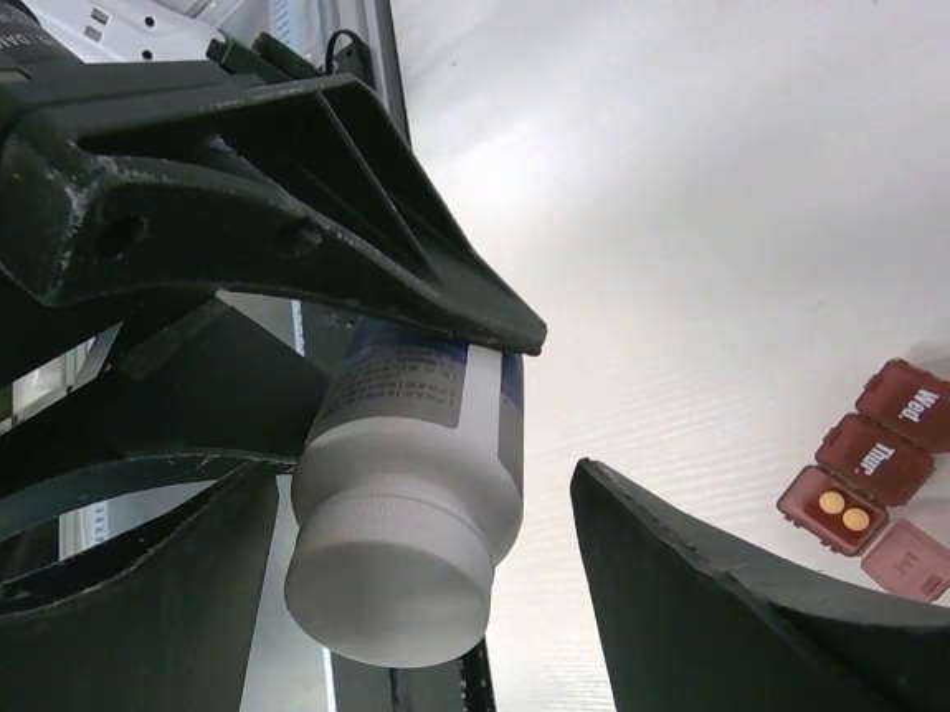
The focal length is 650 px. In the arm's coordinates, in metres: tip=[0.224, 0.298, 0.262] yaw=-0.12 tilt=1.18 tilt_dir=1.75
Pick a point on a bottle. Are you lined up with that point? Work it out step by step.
Bottle: at (408, 478)
Going straight down, the gripper lands at: (423, 473)
Gap right in the picture ≈ 0.014 m, ignoring height (the point only appears left of the landing spot because of the viewpoint)
Gap up in the picture ≈ -0.003 m
Picture right, in the arm's axes = (cos(yaw), sin(yaw)) = (cos(-0.12), sin(-0.12)) = (0.993, -0.120)
Picture up, in the arm's axes = (-sin(yaw), cos(yaw)) = (0.120, 0.993)
Move = gap right * picture right + gap up * picture up = 0.014 * (0.993, -0.120) + (-0.003) * (0.120, 0.993) = (0.014, -0.005) m
Target = tip + move = (0.224, 0.298) + (0.014, -0.005) = (0.238, 0.293) m
Distance to move = sqrt(0.014^2 + (-0.005)^2) = 0.015 m
Lined up (within 0.02 m)? 0.015 < 0.02, so yes
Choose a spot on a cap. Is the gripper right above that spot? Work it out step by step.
Cap: at (390, 579)
Going straight down, the gripper lands at: (423, 473)
Gap right in the picture ≈ 0.014 m, ignoring height (the point only appears left of the landing spot because of the viewpoint)
Gap up in the picture ≈ -0.022 m
Picture right, in the arm's axes = (cos(yaw), sin(yaw)) = (cos(-0.12), sin(-0.12)) = (0.993, -0.120)
Picture up, in the arm's axes = (-sin(yaw), cos(yaw)) = (0.120, 0.993)
Move = gap right * picture right + gap up * picture up = 0.014 * (0.993, -0.120) + (-0.022) * (0.120, 0.993) = (0.011, -0.024) m
Target = tip + move = (0.224, 0.298) + (0.011, -0.024) = (0.235, 0.274) m
Distance to move = sqrt(0.011^2 + (-0.024)^2) = 0.026 m
Lined up (within 0.02 m)? 0.026 >= 0.02, so no
